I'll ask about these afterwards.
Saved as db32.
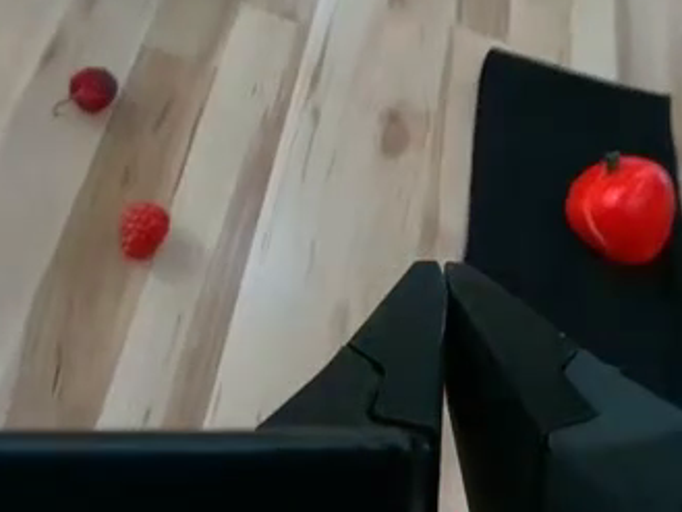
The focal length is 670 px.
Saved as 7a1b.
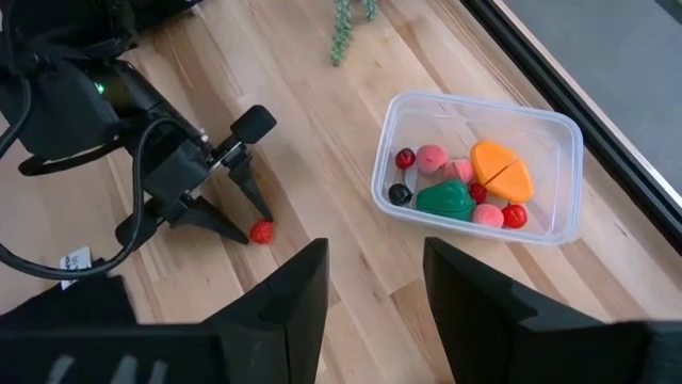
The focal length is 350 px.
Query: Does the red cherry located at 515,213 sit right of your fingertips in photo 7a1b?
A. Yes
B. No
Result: A. Yes
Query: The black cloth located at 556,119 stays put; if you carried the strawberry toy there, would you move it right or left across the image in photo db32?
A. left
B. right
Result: B. right
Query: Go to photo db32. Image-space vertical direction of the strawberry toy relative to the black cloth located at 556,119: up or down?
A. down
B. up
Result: A. down
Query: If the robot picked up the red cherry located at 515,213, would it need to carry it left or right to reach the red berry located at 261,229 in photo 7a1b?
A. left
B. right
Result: A. left
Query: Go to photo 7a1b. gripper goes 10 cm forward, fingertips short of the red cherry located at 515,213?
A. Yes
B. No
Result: A. Yes
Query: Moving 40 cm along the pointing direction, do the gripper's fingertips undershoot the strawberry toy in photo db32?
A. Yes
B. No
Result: B. No
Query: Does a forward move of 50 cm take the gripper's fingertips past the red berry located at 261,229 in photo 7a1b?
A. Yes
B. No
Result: A. Yes
